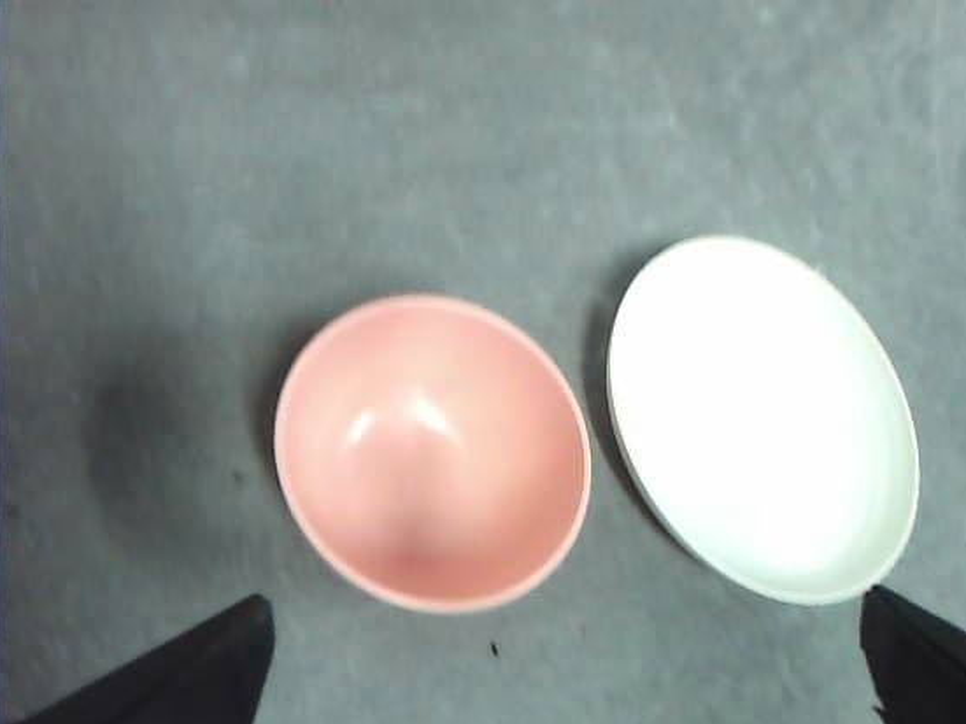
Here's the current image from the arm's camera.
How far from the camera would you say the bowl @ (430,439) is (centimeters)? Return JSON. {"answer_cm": 35.0}
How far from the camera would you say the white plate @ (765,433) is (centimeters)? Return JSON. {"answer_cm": 44.0}
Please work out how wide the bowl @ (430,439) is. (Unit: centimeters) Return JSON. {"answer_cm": 12.1}
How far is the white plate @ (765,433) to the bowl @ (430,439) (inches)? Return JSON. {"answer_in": 7.6}
